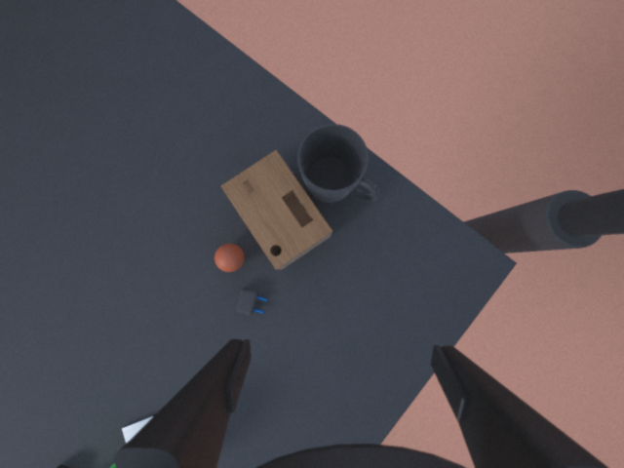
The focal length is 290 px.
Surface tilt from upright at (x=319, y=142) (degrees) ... 5
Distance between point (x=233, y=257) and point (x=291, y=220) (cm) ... 10.5
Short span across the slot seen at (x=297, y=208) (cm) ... 1.8
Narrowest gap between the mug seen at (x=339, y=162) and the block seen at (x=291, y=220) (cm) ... 0.7
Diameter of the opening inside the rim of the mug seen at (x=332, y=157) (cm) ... 8.6
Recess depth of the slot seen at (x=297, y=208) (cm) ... 2.1
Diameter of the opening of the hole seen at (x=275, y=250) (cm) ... 1.5
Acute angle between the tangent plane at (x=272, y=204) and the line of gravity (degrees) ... 90
